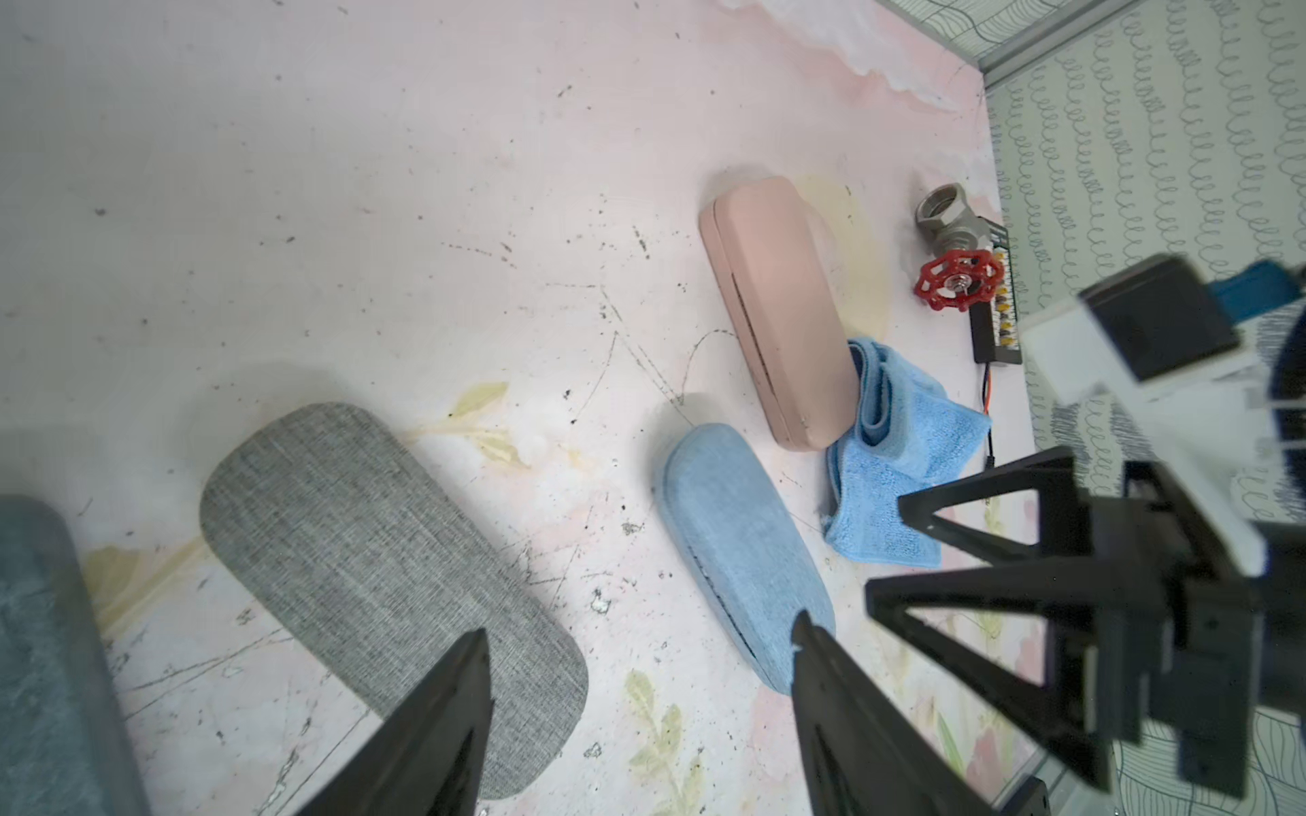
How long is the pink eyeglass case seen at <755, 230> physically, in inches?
Somewhere around 6.3 in.
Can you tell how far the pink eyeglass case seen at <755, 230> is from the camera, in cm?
Its depth is about 28.0 cm.
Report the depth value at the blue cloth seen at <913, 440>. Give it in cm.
33.2 cm.
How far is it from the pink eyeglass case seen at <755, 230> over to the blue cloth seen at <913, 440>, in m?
About 0.186 m apart.
